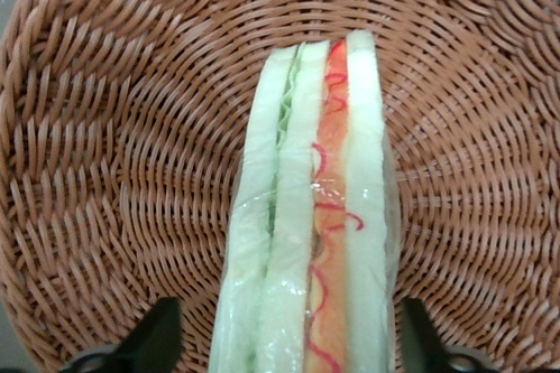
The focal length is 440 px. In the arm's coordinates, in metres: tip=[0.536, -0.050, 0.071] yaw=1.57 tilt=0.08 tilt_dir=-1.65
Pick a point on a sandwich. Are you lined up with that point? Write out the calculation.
Sandwich: pixel (313, 234)
Spot straight below the gripper: (294, 310)
Gap right in the picture ≈ 0.011 m
Gap up in the picture ≈ 0.038 m
Picture right, in the arm's axes = (cos(yaw), sin(yaw)) = (cos(1.57), sin(1.57)) = (0.001, 1.000)
Picture up, in the arm's axes = (-sin(yaw), cos(yaw)) = (-1.000, 0.001)
Move = gap right × picture right + gap up × picture up = 0.011 × (0.001, 1.000) + 0.038 × (-1.000, 0.001) = (-0.038, 0.011) m
Goal = tip + move = (0.536, -0.050) + (-0.038, 0.011) = (0.498, -0.039) m
Distance to move = √((-0.038)² + 0.011²) = 0.040 m
Lined up (within 0.02 m)? 0.040 ≥ 0.02, so no
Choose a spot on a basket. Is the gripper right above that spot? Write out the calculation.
Basket: pixel (525, 121)
Spot straight below the gripper: (294, 310)
Gap right in the picture ≈ 0.101 m
Gap up in the picture ≈ 0.068 m
Picture right, in the arm's axes = (cos(yaw), sin(yaw)) = (cos(1.57), sin(1.57)) = (0.001, 1.000)
Picture up, in the arm's axes = (-sin(yaw), cos(yaw)) = (-1.000, 0.001)
Move = gap right × picture right + gap up × picture up = 0.101 × (0.001, 1.000) + 0.068 × (-1.000, 0.001) = (-0.068, 0.101) m
Goal = tip + move = (0.536, -0.050) + (-0.068, 0.101) = (0.468, 0.051) m
Distance to move = √((-0.068)² + 0.101²) = 0.122 m
Lined up (within 0.02 m)? 0.122 ≥ 0.02, so no
